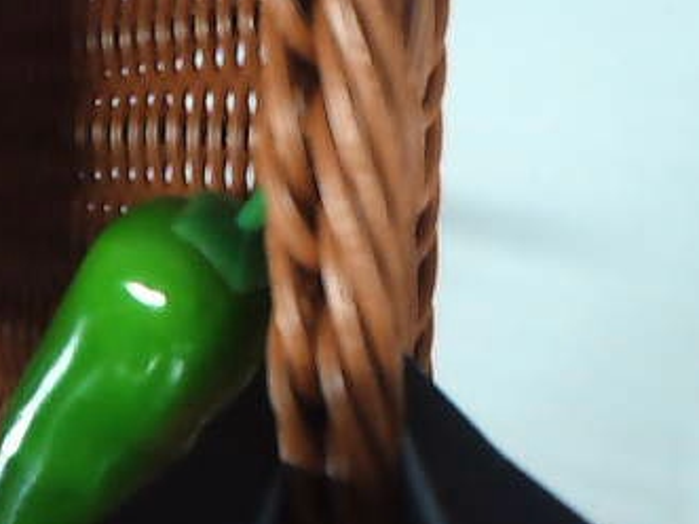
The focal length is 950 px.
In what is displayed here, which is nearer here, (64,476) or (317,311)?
(317,311)

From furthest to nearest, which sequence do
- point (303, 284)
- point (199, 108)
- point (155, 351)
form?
point (199, 108)
point (155, 351)
point (303, 284)

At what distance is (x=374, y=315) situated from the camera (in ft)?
0.323

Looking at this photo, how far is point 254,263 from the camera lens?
0.140 m

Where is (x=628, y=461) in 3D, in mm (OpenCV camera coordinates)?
(76, 54, 267)

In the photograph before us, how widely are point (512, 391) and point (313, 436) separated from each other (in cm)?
19.6

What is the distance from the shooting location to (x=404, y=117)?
0.100 meters

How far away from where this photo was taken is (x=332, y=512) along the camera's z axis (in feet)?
0.331

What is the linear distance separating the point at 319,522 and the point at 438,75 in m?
0.057

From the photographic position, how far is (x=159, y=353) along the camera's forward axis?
0.444 ft

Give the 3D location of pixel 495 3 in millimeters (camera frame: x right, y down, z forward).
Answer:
(49, -87, 314)

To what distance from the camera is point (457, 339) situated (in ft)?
0.980

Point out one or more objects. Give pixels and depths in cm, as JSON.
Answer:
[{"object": "basket", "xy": [357, 121], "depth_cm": 9.6}]

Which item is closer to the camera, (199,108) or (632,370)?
(199,108)

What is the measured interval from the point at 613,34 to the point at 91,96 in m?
0.164

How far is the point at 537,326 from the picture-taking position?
28.6 cm

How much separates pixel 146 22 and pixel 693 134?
160 mm

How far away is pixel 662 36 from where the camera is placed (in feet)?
0.929
